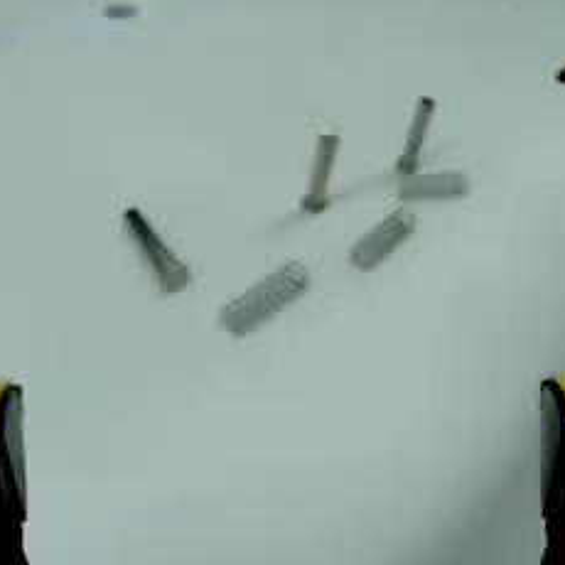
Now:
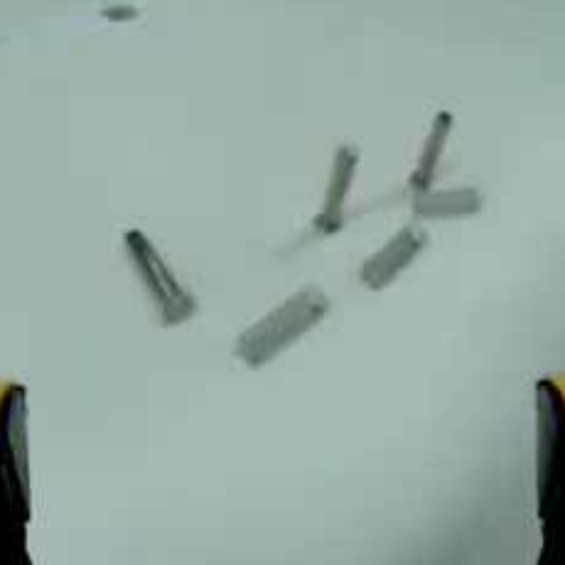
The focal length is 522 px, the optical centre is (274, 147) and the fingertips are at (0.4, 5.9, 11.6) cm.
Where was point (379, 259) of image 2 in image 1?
[368, 241]
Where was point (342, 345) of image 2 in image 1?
[332, 325]
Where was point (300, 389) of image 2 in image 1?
[287, 362]
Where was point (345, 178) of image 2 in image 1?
[328, 159]
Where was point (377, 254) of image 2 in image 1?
[365, 236]
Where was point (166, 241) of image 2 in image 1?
[163, 218]
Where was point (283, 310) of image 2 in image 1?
[267, 284]
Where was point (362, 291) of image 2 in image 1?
[351, 271]
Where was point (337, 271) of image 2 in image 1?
[325, 251]
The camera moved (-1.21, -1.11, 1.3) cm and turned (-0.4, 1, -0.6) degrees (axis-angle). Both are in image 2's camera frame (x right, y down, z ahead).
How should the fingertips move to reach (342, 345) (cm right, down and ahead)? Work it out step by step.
Match in image 1: (332, 325)
Lens distortion: too large to triangulate
Depth by eye ≈ 25.1 cm
Right of the camera ≈ 3.5 cm
Down from the camera ≈ 10.1 cm
From the fingertips = (right, down, depth) - fingertips = (3.5, 10.1, 25.1) - (0.4, 5.9, 11.6) = (3.1, 4.2, 13.5) cm
Would the fingertips close on that exact spot? no
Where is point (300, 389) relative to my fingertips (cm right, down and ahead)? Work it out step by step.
Match in image 1: (287, 362)
Lens distortion: too large to triangulate
Depth by eye ≈ 22.8 cm
Right of the camera ≈ 1.3 cm
Down from the camera ≈ 11.5 cm
From the fingertips = (right, down, depth) - fingertips = (1.3, 11.5, 22.8) - (0.4, 5.9, 11.6) = (0.9, 5.6, 11.2) cm
Would the fingertips close on that exact spot? no
